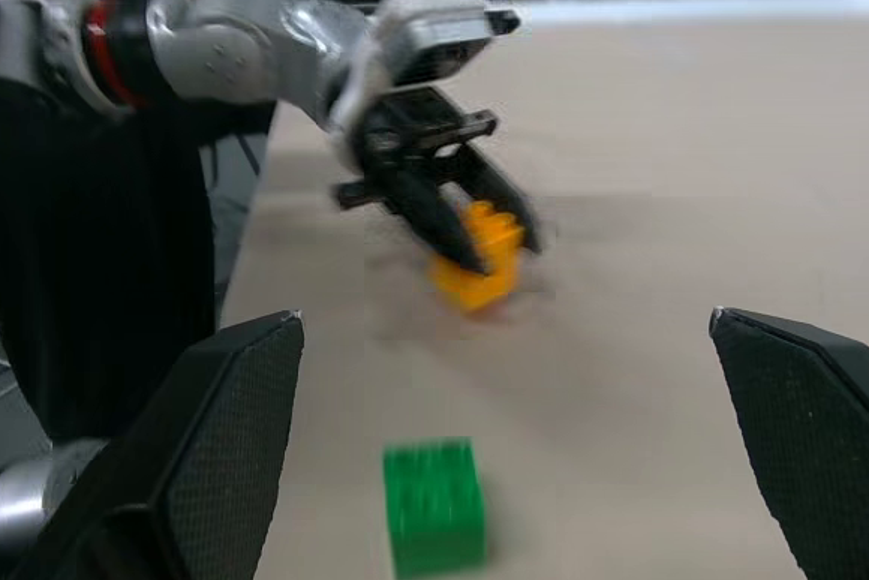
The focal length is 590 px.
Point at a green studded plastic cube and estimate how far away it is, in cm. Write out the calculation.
Pixel: (435, 499)
Edge pixels: (426, 442), (443, 572)
Apparent size = sqrt((443 - 426)**2 + (572 - 442)**2) = 131 px
True size ~ 4.3 cm
Depth = focal length * true size / apparent size = 590 * 4.3 / 131 = 19.4 cm
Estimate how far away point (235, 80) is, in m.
0.33
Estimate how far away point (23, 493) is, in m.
0.38
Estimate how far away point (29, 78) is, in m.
0.33
